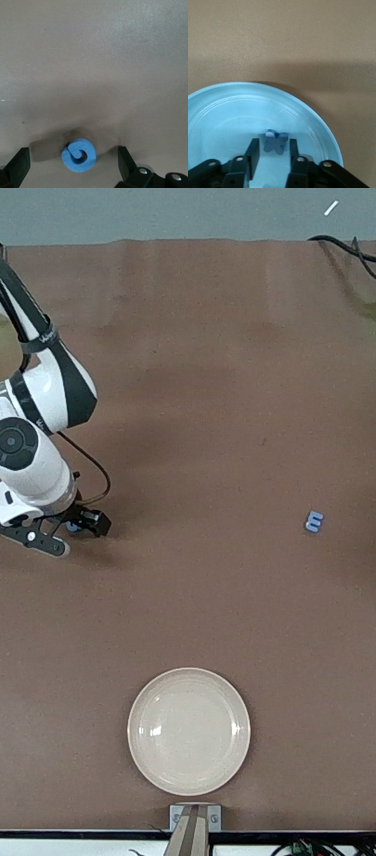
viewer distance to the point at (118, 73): 13.8 centimetres
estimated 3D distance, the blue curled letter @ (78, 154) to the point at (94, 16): 12.7 centimetres
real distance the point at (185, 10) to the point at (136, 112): 9.6 centimetres
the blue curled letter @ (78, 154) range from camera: 14.4 centimetres
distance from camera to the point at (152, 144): 15.0 centimetres
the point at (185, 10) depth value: 13.2 centimetres
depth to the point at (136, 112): 14.4 centimetres
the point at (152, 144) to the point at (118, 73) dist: 7.6 centimetres
